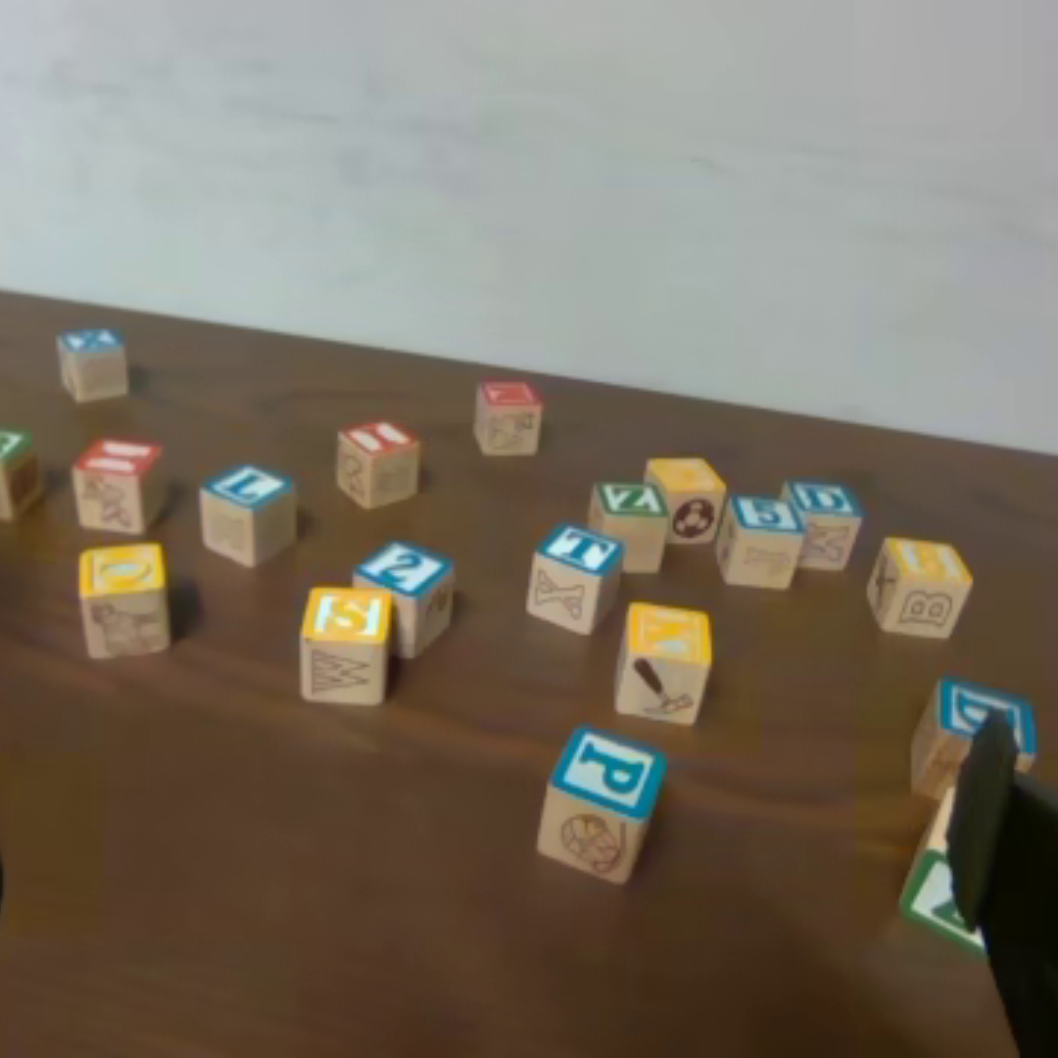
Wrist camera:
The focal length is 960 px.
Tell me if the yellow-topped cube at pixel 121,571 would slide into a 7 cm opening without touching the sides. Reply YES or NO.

YES

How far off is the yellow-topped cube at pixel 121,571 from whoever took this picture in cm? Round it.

35

